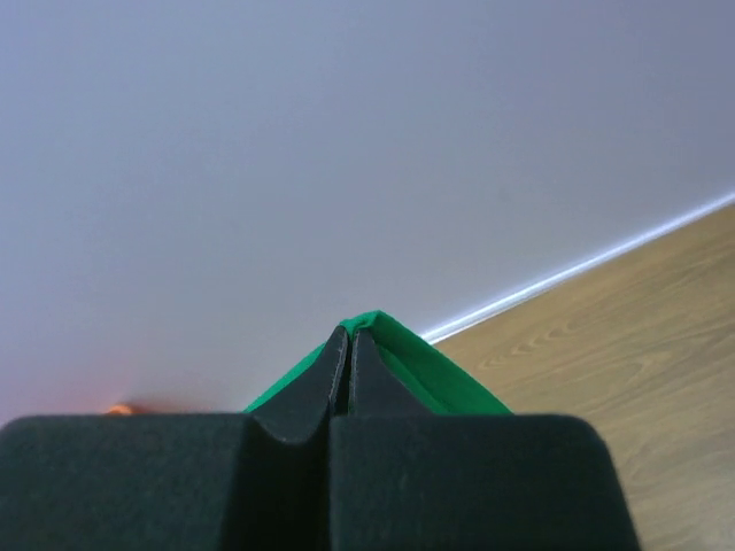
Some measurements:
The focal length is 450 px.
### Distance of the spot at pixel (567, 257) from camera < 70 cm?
yes

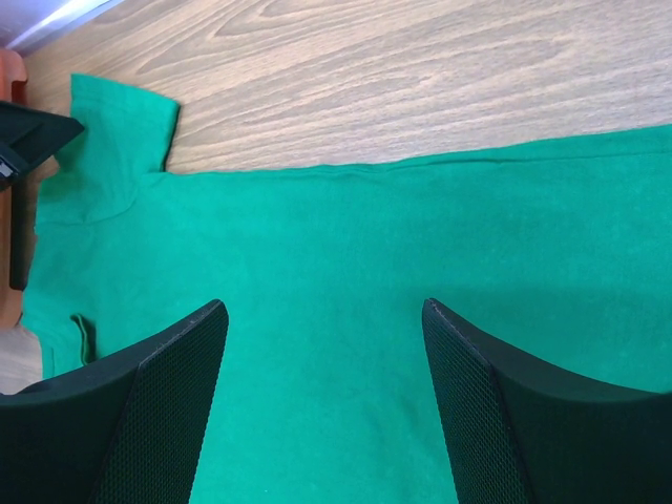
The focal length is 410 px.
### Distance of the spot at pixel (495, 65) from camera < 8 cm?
no

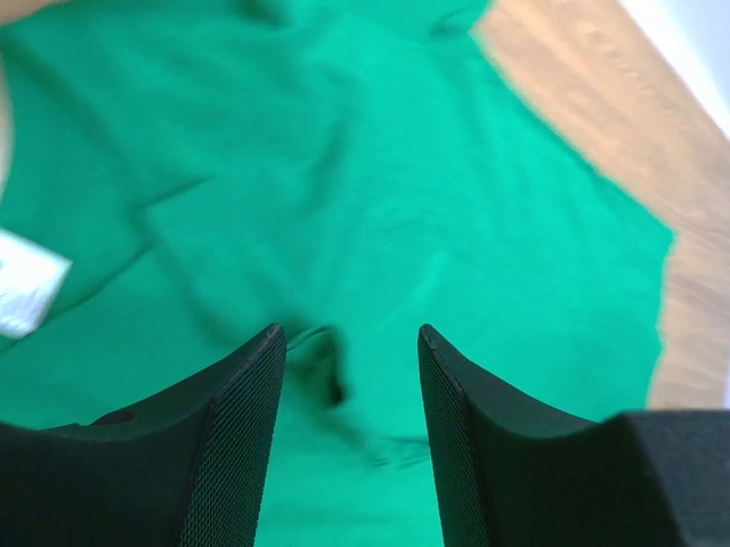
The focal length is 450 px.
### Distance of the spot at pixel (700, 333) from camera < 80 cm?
yes

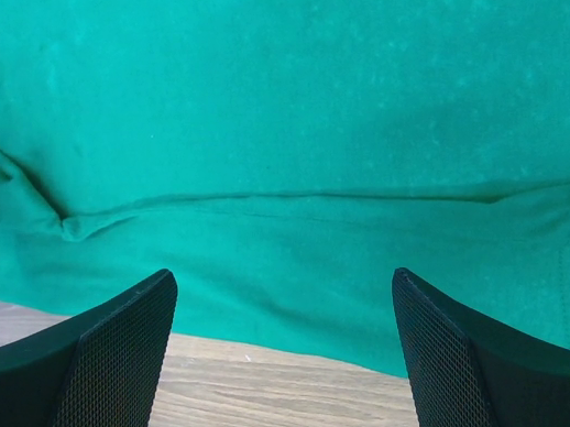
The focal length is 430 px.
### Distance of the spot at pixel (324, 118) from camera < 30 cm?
yes

